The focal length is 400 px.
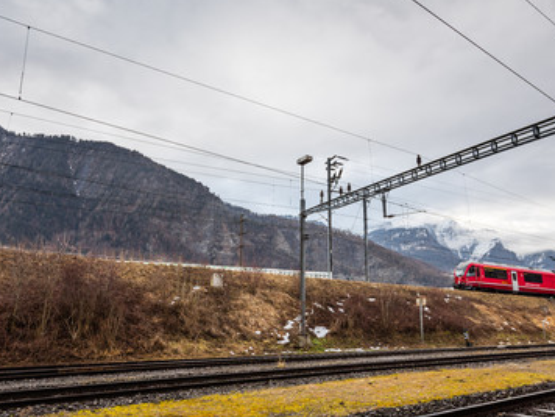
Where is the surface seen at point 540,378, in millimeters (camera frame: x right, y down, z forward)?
(7889, 5115, 11103)

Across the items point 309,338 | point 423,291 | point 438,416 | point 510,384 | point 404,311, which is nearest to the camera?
point 438,416

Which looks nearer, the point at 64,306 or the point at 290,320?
the point at 64,306

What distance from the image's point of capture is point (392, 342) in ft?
78.7

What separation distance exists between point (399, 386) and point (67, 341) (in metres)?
13.5

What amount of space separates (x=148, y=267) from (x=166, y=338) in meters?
6.07

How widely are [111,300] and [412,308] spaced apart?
2005cm

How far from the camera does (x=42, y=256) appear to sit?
68.0 feet

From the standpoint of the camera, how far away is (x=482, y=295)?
119 feet

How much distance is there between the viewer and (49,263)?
65.8ft

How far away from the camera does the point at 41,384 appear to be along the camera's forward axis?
35.8ft

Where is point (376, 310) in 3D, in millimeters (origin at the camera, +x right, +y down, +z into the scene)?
(6860, 7013, 26506)

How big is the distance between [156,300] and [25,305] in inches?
222

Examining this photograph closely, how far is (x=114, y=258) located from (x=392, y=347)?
17.3m

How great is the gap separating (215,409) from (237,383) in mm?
3265

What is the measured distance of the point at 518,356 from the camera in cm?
1728

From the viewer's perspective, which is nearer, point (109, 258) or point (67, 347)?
point (67, 347)

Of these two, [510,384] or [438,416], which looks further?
[510,384]

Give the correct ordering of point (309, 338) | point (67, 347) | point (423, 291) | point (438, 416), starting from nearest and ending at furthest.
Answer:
point (438, 416) < point (67, 347) < point (309, 338) < point (423, 291)

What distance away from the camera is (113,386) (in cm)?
1001

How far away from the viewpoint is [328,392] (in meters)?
9.07

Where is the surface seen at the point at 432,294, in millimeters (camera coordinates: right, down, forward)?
(13486, 7496, 33122)

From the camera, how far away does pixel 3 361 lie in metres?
14.8
